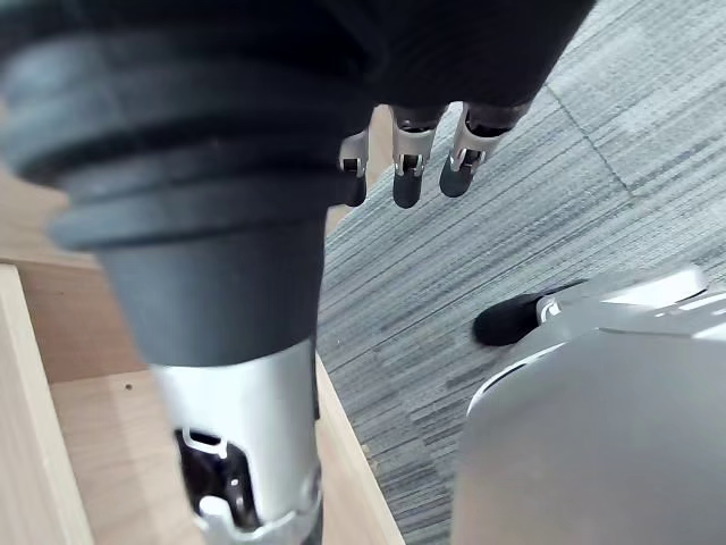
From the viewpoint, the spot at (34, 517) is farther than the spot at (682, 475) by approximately 181 mm.
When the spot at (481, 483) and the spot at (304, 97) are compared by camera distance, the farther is the spot at (481, 483).
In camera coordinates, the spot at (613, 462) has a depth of 86 mm.
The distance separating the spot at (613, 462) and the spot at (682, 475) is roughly 14 mm.
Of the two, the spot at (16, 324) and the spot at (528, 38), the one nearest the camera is the spot at (528, 38).
